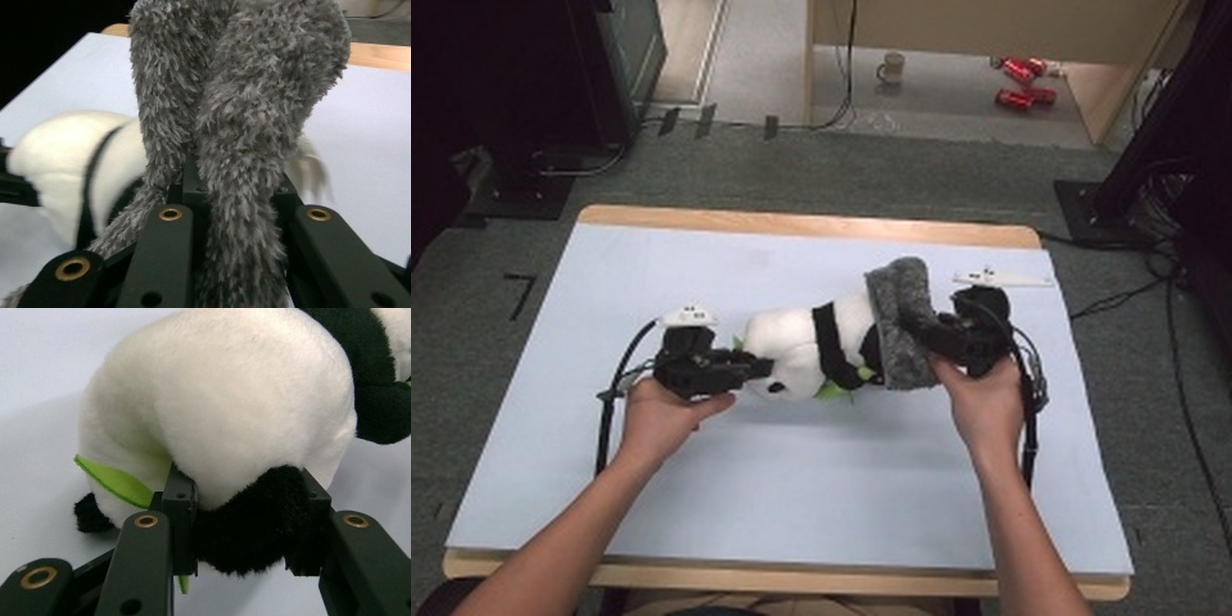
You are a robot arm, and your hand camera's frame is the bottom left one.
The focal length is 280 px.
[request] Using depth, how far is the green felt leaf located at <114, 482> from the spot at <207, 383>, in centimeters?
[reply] roughly 5.2 cm
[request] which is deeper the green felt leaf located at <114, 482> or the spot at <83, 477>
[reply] the spot at <83, 477>
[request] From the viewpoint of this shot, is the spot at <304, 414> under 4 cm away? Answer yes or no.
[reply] no
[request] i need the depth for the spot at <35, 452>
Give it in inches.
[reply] roughly 6.7 in
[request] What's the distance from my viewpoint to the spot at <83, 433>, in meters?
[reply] roughly 0.106 m
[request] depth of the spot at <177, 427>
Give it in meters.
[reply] roughly 0.086 m
